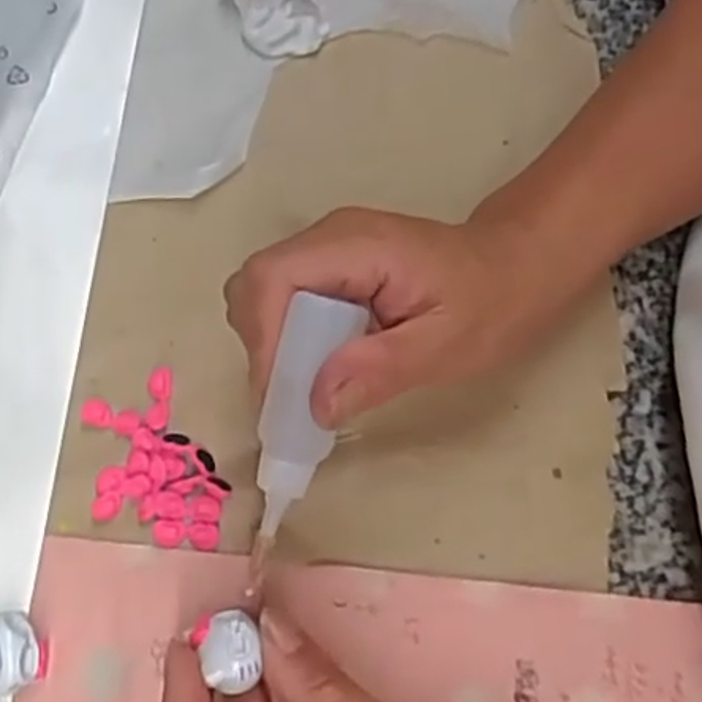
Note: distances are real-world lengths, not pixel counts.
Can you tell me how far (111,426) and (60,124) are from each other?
0.451 feet

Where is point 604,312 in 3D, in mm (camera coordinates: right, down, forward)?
(101, -17, 384)

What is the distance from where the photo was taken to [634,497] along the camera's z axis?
36.3 cm

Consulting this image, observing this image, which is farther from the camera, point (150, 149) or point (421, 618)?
point (150, 149)

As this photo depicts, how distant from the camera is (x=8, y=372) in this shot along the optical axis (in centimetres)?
36.1

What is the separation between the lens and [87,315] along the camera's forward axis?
380mm

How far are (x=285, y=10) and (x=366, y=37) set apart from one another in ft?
0.13

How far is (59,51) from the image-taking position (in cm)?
39.7

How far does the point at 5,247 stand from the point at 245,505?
14.5 centimetres

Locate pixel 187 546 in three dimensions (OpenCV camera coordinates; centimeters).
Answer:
(-6.1, 7.0, 35.0)

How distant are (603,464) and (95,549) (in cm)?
19.2

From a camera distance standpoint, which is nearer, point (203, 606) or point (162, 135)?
point (203, 606)

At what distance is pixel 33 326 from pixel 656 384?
0.25m

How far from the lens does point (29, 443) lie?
35.9 cm

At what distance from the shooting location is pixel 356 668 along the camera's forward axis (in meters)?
0.34

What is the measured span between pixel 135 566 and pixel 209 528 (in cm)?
3.0

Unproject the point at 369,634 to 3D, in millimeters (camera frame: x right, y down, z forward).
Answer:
(5, 97, 344)

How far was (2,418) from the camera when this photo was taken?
35.7 cm

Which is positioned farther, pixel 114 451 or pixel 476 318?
pixel 114 451

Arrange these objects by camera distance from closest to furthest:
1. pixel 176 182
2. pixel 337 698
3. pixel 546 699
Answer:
1. pixel 337 698
2. pixel 546 699
3. pixel 176 182

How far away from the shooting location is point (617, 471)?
1.198ft

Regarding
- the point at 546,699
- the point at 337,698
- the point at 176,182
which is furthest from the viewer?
the point at 176,182

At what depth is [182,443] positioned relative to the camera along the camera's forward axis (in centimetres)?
35.9
